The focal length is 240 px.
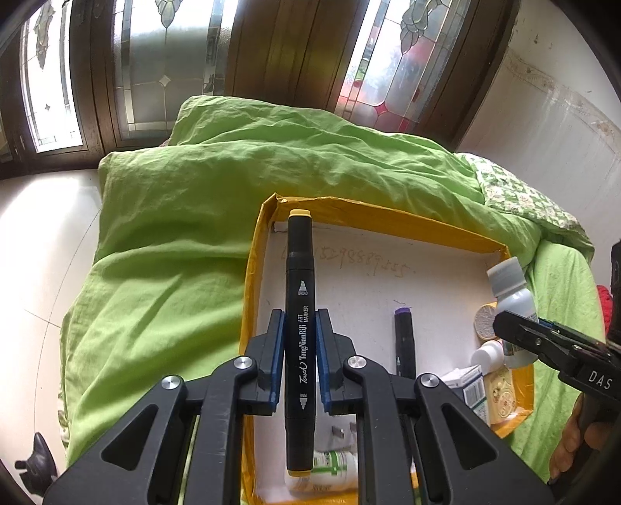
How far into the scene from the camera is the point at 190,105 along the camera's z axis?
28.7 centimetres

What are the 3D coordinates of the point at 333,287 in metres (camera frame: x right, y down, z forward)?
(0.028, 0.026, 0.193)

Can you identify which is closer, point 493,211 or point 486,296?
point 486,296

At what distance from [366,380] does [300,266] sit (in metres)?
0.064

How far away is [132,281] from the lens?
0.509 ft

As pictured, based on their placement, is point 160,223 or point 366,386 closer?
point 366,386

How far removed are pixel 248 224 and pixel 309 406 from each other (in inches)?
5.73

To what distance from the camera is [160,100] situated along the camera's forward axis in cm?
68.0

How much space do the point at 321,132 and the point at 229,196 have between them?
221mm

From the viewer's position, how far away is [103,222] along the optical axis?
0.529ft

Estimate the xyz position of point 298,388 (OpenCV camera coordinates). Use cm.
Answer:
(0.0, 5.9, 9.5)

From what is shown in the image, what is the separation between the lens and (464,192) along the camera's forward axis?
1.023ft

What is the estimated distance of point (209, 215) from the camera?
0.595ft

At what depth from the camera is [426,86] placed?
2.103 feet

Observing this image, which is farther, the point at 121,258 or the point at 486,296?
the point at 486,296

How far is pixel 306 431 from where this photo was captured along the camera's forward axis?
0.088 metres

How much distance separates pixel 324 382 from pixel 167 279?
0.146 m

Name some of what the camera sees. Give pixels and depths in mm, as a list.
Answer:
- box (252, 272): 143 mm
- marker (297, 338): 103 mm
